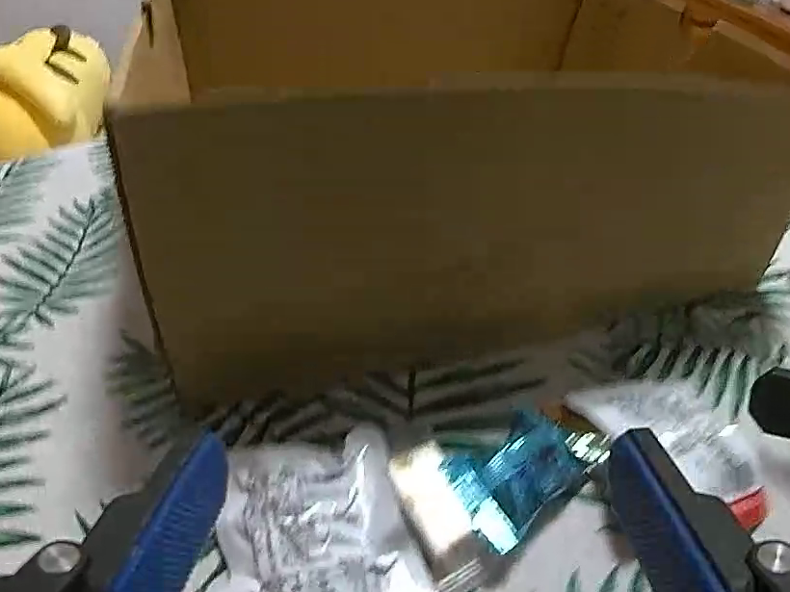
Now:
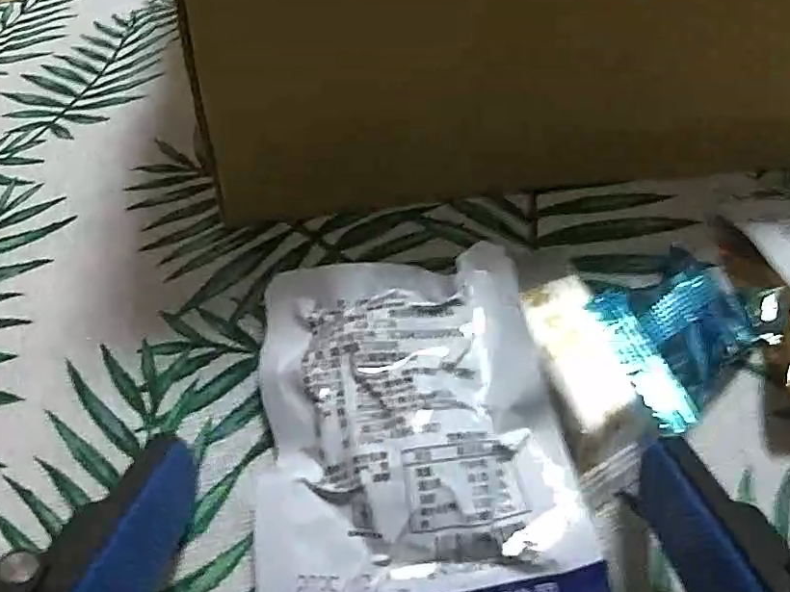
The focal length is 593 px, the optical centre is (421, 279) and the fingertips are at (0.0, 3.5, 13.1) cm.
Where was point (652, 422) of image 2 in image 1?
[486, 545]
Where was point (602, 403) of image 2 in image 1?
[448, 535]
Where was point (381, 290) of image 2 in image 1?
[292, 464]
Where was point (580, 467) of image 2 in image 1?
[435, 577]
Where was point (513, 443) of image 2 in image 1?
[386, 563]
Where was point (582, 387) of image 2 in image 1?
[433, 524]
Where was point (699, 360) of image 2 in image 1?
[519, 500]
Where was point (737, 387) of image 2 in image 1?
[568, 511]
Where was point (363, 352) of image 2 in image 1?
[281, 508]
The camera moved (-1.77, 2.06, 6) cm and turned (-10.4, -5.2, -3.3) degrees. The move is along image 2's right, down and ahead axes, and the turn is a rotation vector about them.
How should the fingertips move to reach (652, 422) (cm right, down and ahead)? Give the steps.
In image 1: (486, 545)
Lens distortion: too large to triangulate
Depth by eye ≈ 11.8 cm
Right of the camera ≈ 5.0 cm
Down from the camera ≈ 3.1 cm
From the fingertips = (right, down, depth) - fingertips = (5.0, 3.1, 11.8) - (0.0, 3.5, 13.1) = (5.0, -0.4, -1.3) cm
If I closed now, would that point be between the fingertips? maybe
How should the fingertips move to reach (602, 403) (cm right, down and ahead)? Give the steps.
In image 1: (448, 535)
Lens distortion: large, but it has little effect on this depth
Corrected for the turn = (448, 535) rotated by (10.4, 5.2, 3.3) degrees = (488, 419)
Shift in x = 488 - 602 = -114 px
Pixels from centre = 488 - 421 = 67 px
Depth = (focal length × move right - pixels from centre × move ahead) / shift = (593 × (-1.77) - 67 × 6) / (-114) = (-1049.61 - 402) / (-114) = -1451.61 / (-114) = 12.7 cm
Right of the camera ≈ 4.1 cm
Down from the camera ≈ 2.8 cm
From the fingertips = (right, down, depth) - fingertips = (4.1, 2.8, 12.7) - (0.0, 3.5, 13.1) = (4.1, -0.7, -0.4) cm
If I closed now, would that point be between the fingertips? maybe
